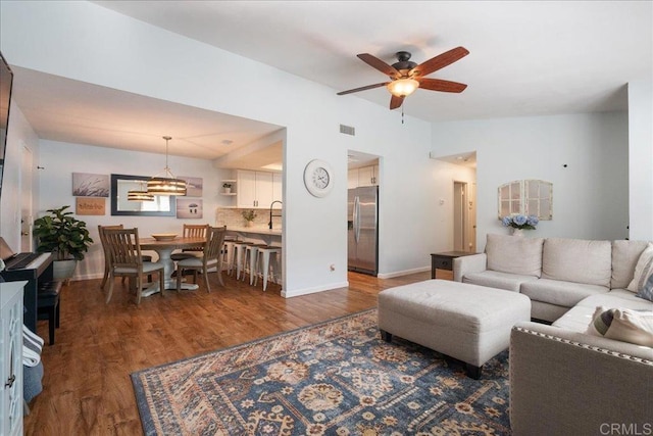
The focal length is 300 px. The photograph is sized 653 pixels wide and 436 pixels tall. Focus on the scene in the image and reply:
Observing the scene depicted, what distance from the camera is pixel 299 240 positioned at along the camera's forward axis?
13.8ft

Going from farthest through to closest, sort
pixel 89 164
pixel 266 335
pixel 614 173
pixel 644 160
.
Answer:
1. pixel 89 164
2. pixel 614 173
3. pixel 644 160
4. pixel 266 335

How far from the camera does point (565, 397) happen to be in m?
1.22

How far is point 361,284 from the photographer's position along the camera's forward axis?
4879mm

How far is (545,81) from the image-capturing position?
3.68 meters

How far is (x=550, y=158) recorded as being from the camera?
479 centimetres

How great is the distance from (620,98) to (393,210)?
336cm

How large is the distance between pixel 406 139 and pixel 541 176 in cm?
225

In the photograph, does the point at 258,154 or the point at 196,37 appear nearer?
the point at 196,37

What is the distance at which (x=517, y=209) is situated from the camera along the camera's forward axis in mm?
5043

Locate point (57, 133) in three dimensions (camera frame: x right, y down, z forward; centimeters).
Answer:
(-390, -123, 440)

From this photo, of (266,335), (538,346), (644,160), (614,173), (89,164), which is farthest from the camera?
(89,164)

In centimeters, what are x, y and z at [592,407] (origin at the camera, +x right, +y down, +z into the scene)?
(101, 72, 116)

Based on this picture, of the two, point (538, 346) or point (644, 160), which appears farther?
point (644, 160)

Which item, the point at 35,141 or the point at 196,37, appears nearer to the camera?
the point at 196,37

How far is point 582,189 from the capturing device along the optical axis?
179 inches

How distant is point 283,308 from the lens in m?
3.55

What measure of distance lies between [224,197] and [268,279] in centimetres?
249

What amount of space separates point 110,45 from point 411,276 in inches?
205

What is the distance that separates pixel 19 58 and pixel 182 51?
1283 millimetres

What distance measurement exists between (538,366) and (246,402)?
1503mm

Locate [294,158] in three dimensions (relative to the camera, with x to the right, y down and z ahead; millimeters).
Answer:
(-438, -806, 4129)

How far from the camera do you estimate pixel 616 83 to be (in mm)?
3611
